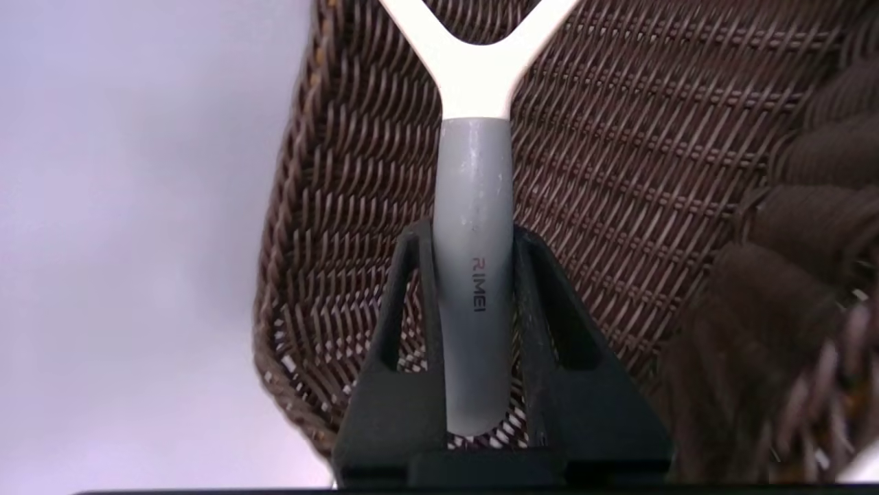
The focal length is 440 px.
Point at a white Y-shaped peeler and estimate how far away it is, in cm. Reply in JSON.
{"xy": [474, 171], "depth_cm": 9.9}
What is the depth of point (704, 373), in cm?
14.2
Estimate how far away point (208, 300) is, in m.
0.215
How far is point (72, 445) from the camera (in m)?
0.215
